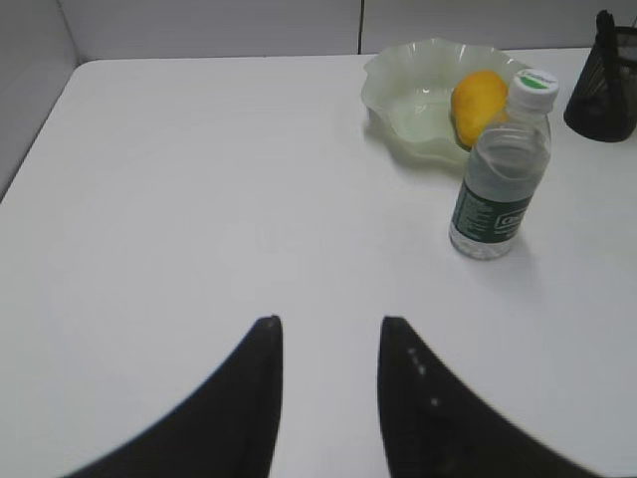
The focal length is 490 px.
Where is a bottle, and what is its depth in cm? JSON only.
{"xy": [510, 154], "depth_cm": 36.6}
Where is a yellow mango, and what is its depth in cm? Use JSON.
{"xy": [479, 97], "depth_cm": 53.8}
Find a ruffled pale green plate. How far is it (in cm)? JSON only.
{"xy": [412, 79], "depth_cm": 61.7}
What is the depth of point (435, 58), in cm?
61.8
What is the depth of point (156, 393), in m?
0.361
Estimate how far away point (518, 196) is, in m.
0.388
